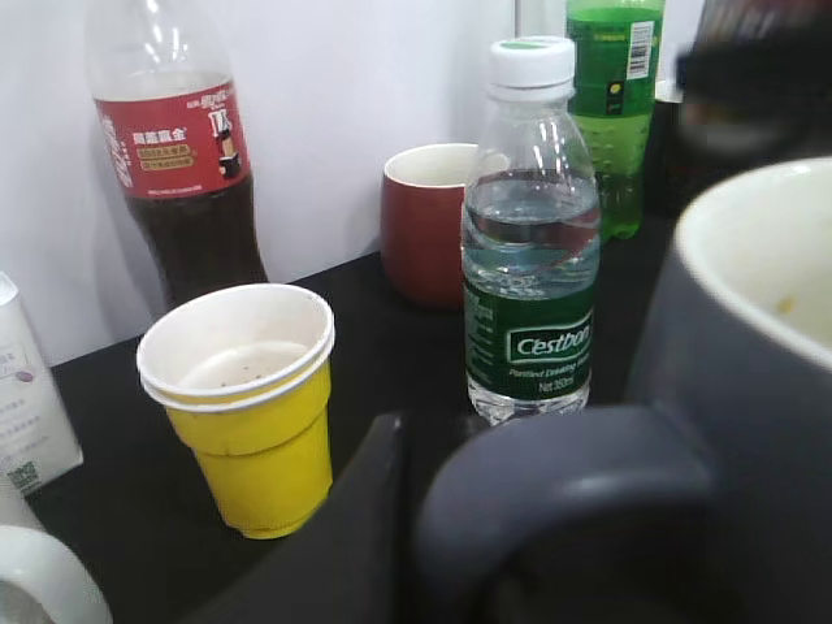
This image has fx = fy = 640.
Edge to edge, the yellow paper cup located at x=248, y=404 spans 0.06 m.
